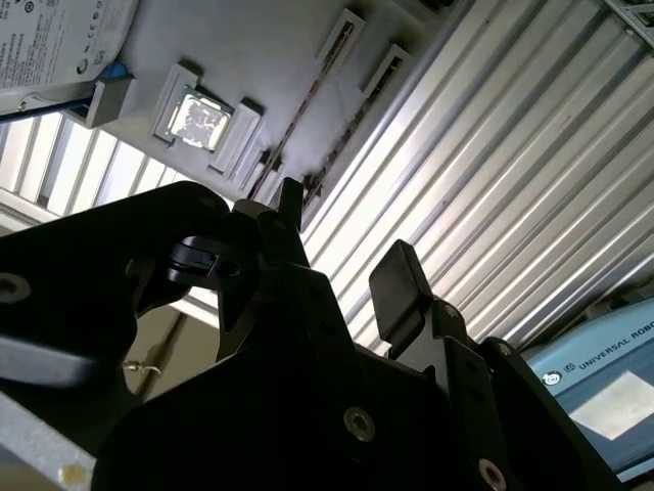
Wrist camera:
What distance separates the surface at (x=346, y=45) from the camera? I need it in millimeters. 255
For this image, determine the depth of the surface at (x=628, y=231). I need it in millimeters. 333
Pick the farther one: the surface at (x=600, y=363) or the surface at (x=410, y=359). surface at (x=600, y=363)
Which is at less depth: the surface at (x=52, y=147) or the surface at (x=442, y=15)? surface at (x=442, y=15)
